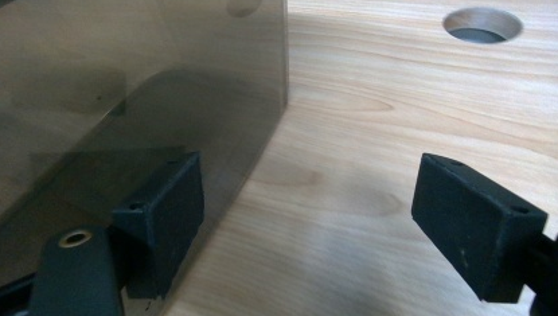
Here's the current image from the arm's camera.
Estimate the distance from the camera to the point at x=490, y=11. 22 cm
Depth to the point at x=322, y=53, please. 22 cm
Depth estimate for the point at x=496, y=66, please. 18 cm
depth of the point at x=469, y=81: 18 cm
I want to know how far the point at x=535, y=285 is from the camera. 6 cm
